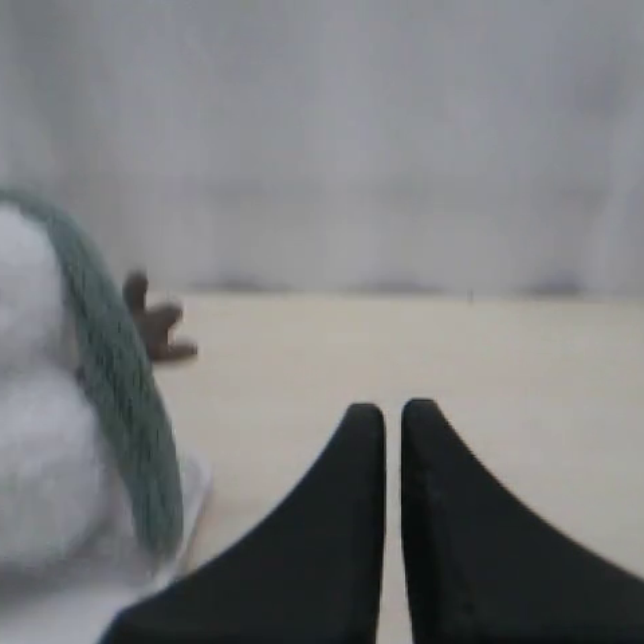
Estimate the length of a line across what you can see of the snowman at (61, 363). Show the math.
Real size: about 18.4 cm
Edges: (61, 215), (61, 560)
Size in the image = 560 - 215 = 345 px
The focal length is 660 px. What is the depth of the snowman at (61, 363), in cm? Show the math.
Depth = focal length * real size / size in the image = 660 * 18.4 / 345 = 35.2 cm
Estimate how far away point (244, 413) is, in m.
0.54
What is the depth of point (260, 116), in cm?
68.1
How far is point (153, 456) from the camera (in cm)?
34.9
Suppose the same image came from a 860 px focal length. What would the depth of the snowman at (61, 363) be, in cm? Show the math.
Depth = focal length * real size / size in the image = 860 * 18.4 / 345 = 45.9 cm
